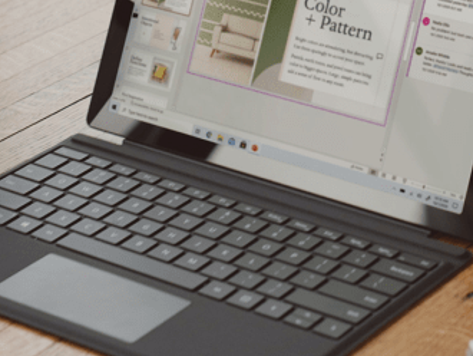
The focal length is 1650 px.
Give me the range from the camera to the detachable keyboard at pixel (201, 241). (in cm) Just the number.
91
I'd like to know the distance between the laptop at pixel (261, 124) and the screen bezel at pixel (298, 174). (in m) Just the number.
0.04
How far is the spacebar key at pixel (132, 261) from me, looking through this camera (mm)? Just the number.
896
